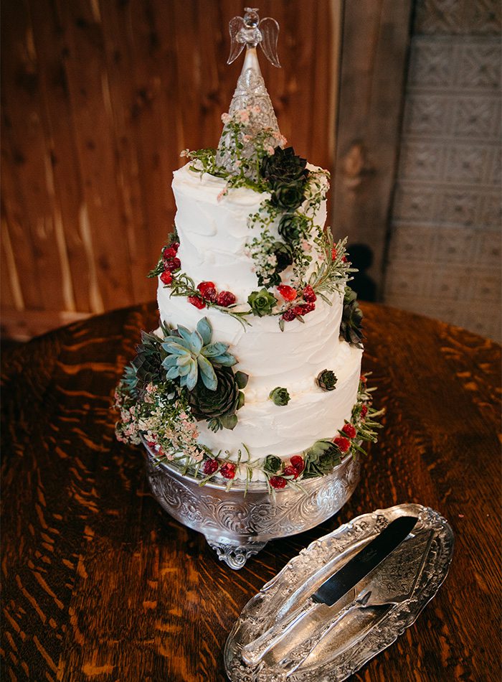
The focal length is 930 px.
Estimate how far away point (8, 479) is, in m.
1.210
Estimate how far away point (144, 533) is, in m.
1.127
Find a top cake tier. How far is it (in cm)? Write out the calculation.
Pixel: (221, 230)
Opposite edges: (178, 169), (257, 287)
Size in pixels = √((257 − 178)² + (287 − 169)²) = 142 px
True size ≈ 15.1 cm
Distance = focal length × true size / size in pixels = 930 × 15.1 / 142 = 98.9 cm
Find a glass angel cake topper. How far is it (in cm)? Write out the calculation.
Pixel: (249, 93)
Opposite edges: (245, 174), (257, 8)
Size in pixels = √((257 − 245)² + (174 − 8)²) = 166 px
True size ≈ 17.5 cm
Distance = focal length × true size / size in pixels = 930 × 17.5 / 166 = 98.0 cm
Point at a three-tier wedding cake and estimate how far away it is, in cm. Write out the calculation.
Pixel: (249, 311)
Opposite edges: (249, 480), (252, 13)
Size in pixels = √((252 − 249)² + (480 − 13)²) = 467 px
True size ≈ 51.4 cm
Distance = focal length × true size / size in pixels = 930 × 51.4 / 467 = 102.4 cm
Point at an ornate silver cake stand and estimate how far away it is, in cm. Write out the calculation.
Pixel: (249, 510)
Opposite edges: (165, 508), (346, 501)
Size in pixels = √((346 − 165)² + (508 − 501)²) = 181 px
True size ≈ 21.1 cm
Distance = focal length × true size / size in pixels = 930 × 21.1 / 181 = 108.4 cm
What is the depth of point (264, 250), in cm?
97.2
